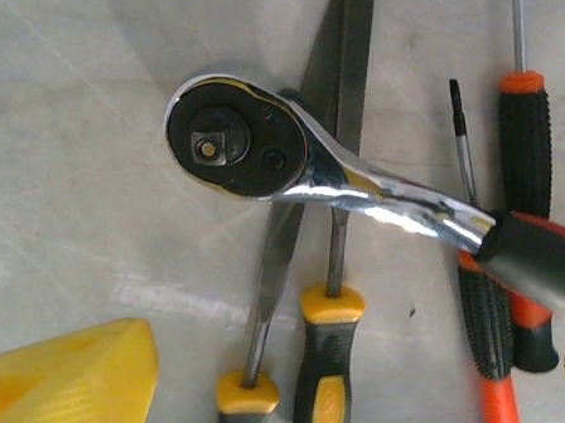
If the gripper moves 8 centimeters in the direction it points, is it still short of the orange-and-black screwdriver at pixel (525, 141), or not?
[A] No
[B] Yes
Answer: A
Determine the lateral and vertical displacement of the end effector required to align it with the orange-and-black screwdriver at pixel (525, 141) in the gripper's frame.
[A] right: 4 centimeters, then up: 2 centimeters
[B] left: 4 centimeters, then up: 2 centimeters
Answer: A
